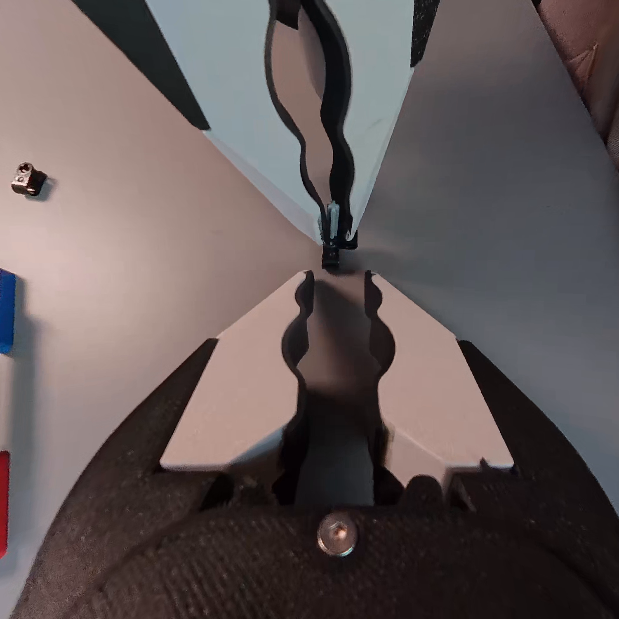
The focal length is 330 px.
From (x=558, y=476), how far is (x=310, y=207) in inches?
3.89

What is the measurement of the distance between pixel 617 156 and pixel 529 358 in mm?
122

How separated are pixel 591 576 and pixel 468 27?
264 mm

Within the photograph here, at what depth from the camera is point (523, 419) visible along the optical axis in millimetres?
69

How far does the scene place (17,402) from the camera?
0.15 m

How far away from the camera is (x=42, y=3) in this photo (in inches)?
8.76

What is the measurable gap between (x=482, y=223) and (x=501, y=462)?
13.1 cm

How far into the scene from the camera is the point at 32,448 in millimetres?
148

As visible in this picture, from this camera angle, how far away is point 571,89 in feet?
0.57

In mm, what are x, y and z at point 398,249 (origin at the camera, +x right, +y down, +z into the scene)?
(44, -29, 158)

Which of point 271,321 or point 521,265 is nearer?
point 271,321

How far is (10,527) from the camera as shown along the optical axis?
0.14 metres

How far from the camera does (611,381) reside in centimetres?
13.2

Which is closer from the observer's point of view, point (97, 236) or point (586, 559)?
point (586, 559)

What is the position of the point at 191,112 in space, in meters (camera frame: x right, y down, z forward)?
(-0.029, -0.050, 0.086)

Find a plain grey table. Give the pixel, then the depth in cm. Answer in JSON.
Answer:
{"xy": [480, 253], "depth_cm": 15.3}

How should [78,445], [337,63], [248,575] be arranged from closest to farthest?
[248,575], [337,63], [78,445]

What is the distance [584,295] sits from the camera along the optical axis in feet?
0.47
